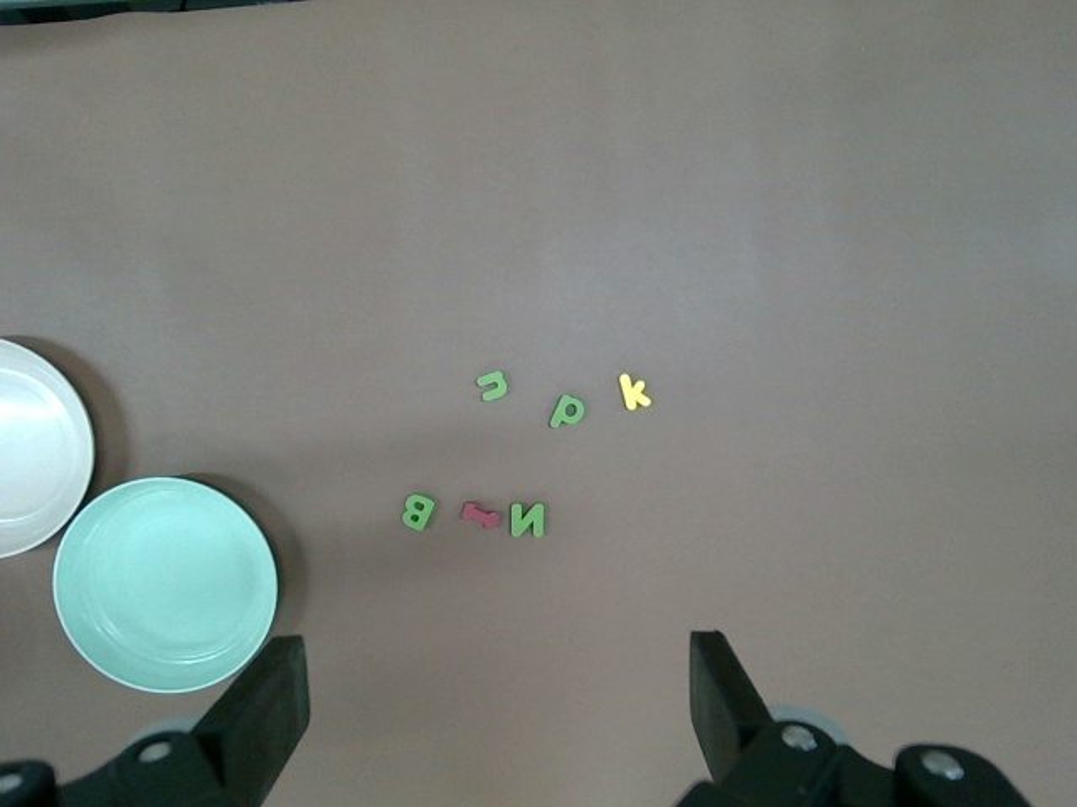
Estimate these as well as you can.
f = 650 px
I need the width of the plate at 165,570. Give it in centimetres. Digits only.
19.6

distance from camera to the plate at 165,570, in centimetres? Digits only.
59.7

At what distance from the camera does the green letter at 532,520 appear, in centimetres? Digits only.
60.5

